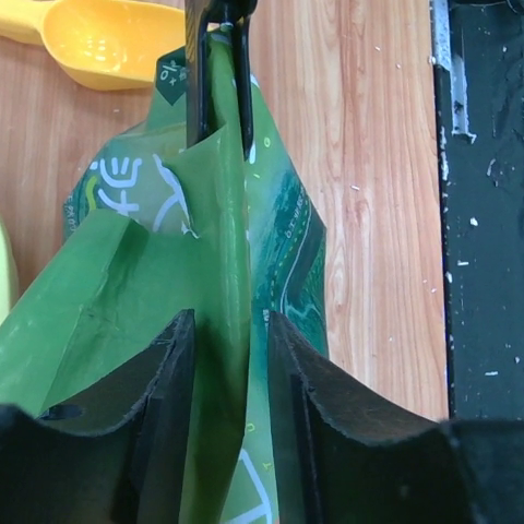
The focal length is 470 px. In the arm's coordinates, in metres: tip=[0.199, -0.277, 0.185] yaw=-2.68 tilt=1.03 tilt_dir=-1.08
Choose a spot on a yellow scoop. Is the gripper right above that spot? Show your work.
Yellow scoop: at (106, 37)
Going straight down, the gripper lands at: (231, 321)
Offset right in the image ~ -0.092 m
Offset up in the image ~ 0.194 m
Image right, in the arm's axes = (cos(yaw), sin(yaw)) = (cos(-2.68), sin(-2.68)) = (-0.895, -0.445)
Image up, in the arm's axes = (-sin(yaw), cos(yaw)) = (0.445, -0.895)
Move = offset right * image right + offset up * image up = -0.092 * (-0.895, -0.445) + 0.194 * (0.445, -0.895) = (0.169, -0.133) m
Goal = tip + move = (0.199, -0.277) + (0.169, -0.133) = (0.368, -0.410) m
Distance to move = sqrt(0.169**2 + (-0.133)**2) = 0.215 m
Lined up (within 0.02 m)? 0.215 >= 0.02, so no
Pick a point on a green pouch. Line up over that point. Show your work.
Green pouch: at (197, 234)
Going straight down, the gripper lands at: (231, 321)
Offset right in the image ~ -0.010 m
Offset up in the image ~ 0.026 m
Image right, in the arm's axes = (cos(yaw), sin(yaw)) = (cos(-2.68), sin(-2.68)) = (-0.895, -0.445)
Image up, in the arm's axes = (-sin(yaw), cos(yaw)) = (0.445, -0.895)
Move = offset right * image right + offset up * image up = -0.010 * (-0.895, -0.445) + 0.026 * (0.445, -0.895) = (0.021, -0.019) m
Goal = tip + move = (0.199, -0.277) + (0.021, -0.019) = (0.220, -0.296) m
Distance to move = sqrt(0.021**2 + (-0.019)**2) = 0.028 m
Lined up before moving (within 0.02 m)? 0.028 >= 0.02, so no
